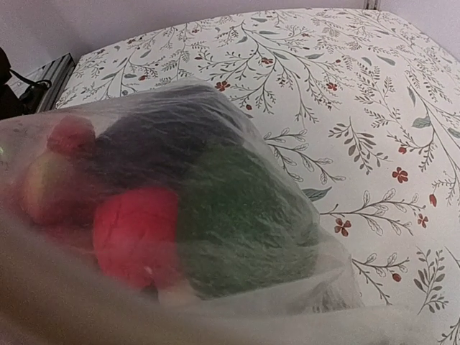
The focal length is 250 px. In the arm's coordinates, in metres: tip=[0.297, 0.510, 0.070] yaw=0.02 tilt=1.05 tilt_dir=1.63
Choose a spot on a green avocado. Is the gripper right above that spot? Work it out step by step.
Green avocado: pixel (248, 229)
Where the gripper would land: (238, 301)
Error right in the picture ≈ 0.006 m
Error up in the picture ≈ 0.042 m
Picture right, in the arm's axes = (cos(yaw), sin(yaw)) = (cos(0.02), sin(0.02)) = (1.000, 0.020)
Picture up, in the arm's axes = (-sin(yaw), cos(yaw)) = (-0.020, 1.000)
Move = error right · picture right + error up · picture up = 0.006 · (1.000, 0.020) + 0.042 · (-0.020, 1.000) = (0.005, 0.042) m
New position = tip + move = (0.297, 0.510) + (0.005, 0.042) = (0.302, 0.552) m
Distance to move = √(0.005² + 0.042²) = 0.042 m
Lined up (within 0.02 m)? 0.042 ≥ 0.02, so no
